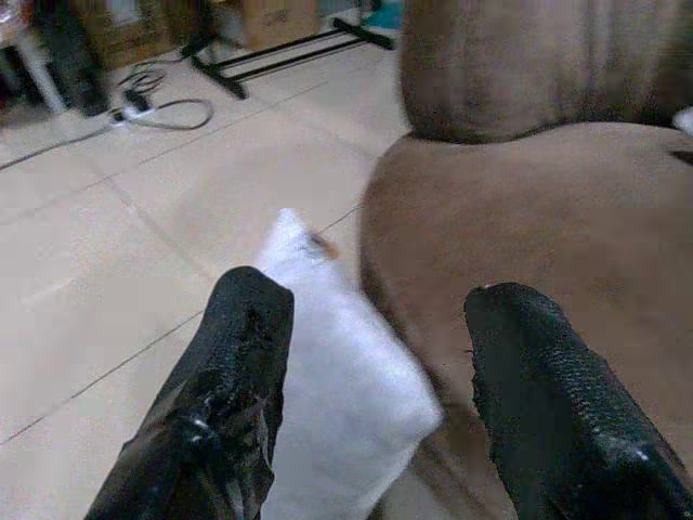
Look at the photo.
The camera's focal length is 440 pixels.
Which object has the greater depth, the spot at pixel column 436, row 154 or the spot at pixel column 652, row 205?
[a] the spot at pixel column 652, row 205
[b] the spot at pixel column 436, row 154
Answer: b
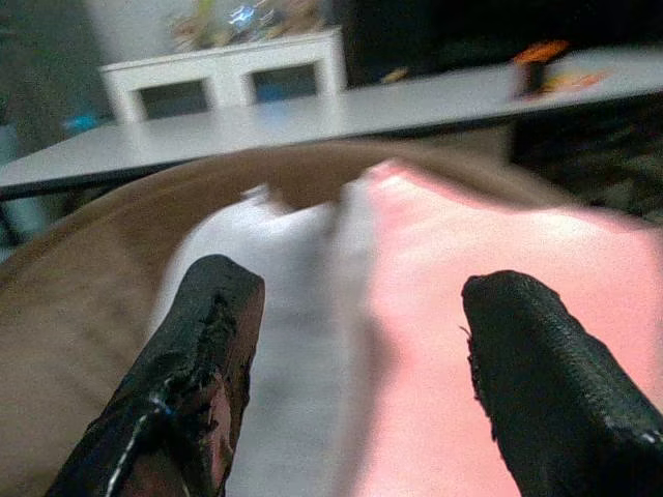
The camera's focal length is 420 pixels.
Which object has the greater depth, the spot at pixel column 613, row 133 or the spot at pixel column 60, row 254?
[a] the spot at pixel column 613, row 133
[b] the spot at pixel column 60, row 254
Answer: a
